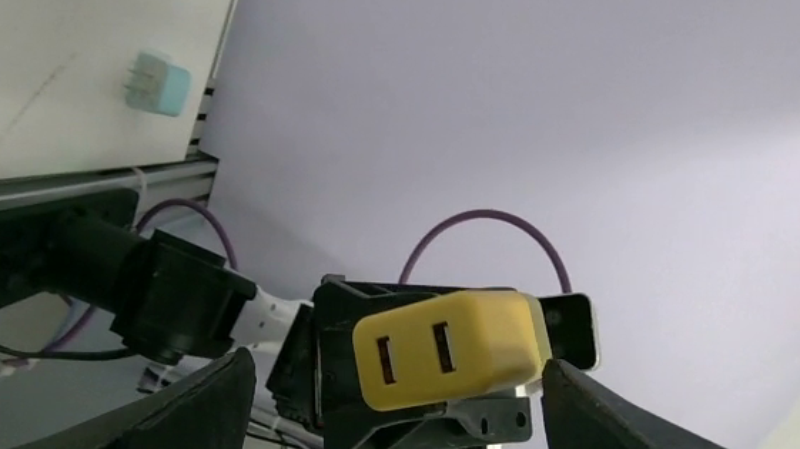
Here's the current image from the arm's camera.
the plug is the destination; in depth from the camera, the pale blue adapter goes closer
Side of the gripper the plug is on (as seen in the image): right
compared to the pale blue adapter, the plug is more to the right in this shot.
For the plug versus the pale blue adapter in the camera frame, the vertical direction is down.
